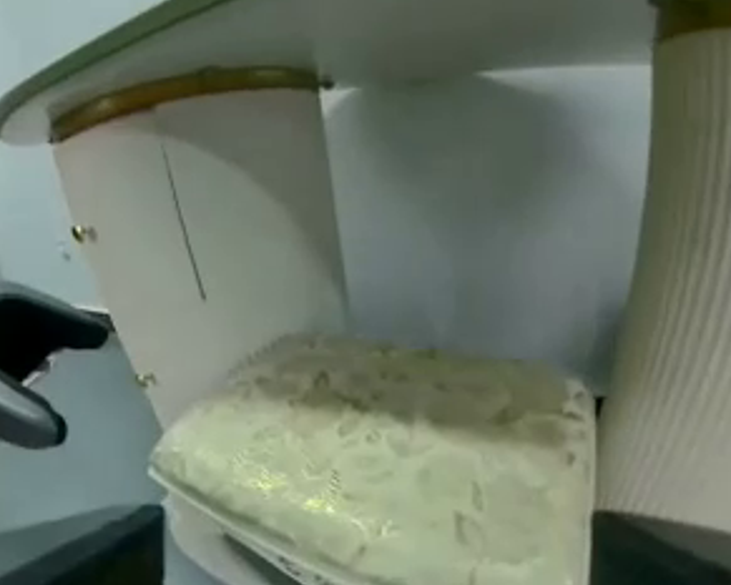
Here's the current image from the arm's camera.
How far from the camera would you say the spot at pixel [214, 89] is in centimeters? Tell me briefly.
About 37.0 cm from the camera.
how much behind the spot at pixel [189, 465] is the spot at pixel [320, 310]
In centimeters, please. Tell me briefly.
Around 28.0 cm deeper.
How much distance separates the camera from the spot at pixel [277, 468] in centimeters? Tell me briefly.
25.7 cm, roughly.
please estimate depth for the spot at pixel [634, 164]
In centimeters, please. Tell me briefly.
56.4 cm or so.
What is the true 3D distance from the spot at pixel [277, 468] to the spot at pixel [423, 289] in centimeters? Tell me briefly.
approx 64.3 cm
Guess how far the spot at pixel [541, 161] is from the lens. In centimeters, please. Tell me briefly.
63.5 cm from the camera.
Tell me how far it is between the spot at pixel [320, 310] and the spot at pixel [189, 465]. In centimeters, please. Tell me briefly.
About 31.2 cm.
Given 60 cm, is the spot at pixel [423, 289] nearer the camera than that? Answer yes or no.
no
